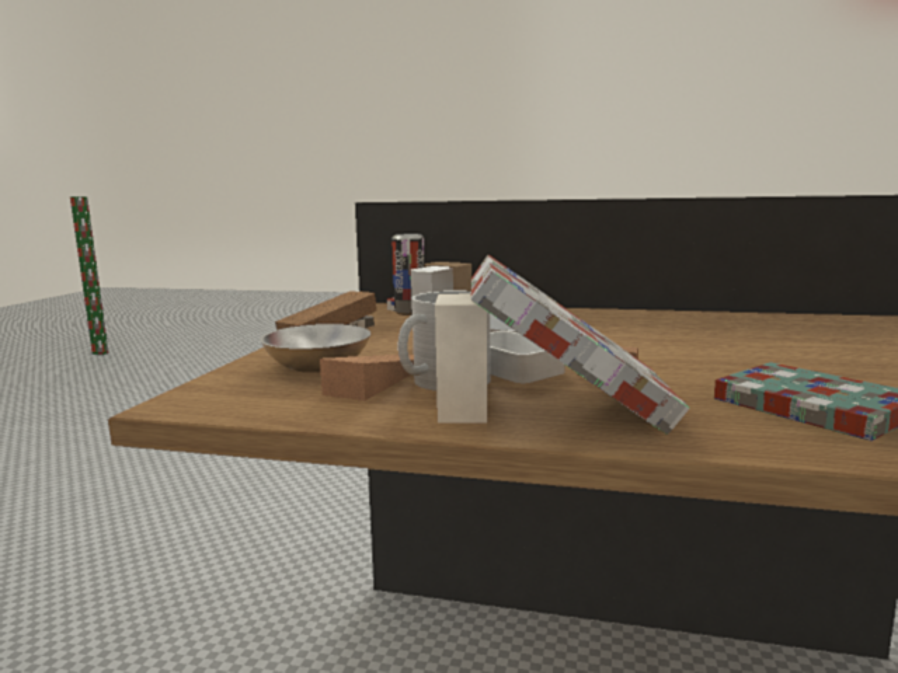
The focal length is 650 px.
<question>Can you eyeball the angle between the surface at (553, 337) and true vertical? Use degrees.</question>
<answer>0</answer>
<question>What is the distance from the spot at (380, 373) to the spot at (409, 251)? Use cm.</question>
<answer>43</answer>
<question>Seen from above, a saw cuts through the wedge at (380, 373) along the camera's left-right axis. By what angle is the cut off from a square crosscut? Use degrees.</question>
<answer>24</answer>
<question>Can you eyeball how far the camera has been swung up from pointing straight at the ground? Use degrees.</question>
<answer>77</answer>
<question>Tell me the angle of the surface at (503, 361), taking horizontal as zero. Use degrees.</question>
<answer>90</answer>
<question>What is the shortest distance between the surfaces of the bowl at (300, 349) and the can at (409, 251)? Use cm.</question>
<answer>26</answer>
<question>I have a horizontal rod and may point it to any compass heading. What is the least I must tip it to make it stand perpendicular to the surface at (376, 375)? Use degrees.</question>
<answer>0</answer>
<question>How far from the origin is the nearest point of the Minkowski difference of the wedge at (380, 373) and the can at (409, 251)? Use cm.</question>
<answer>26</answer>
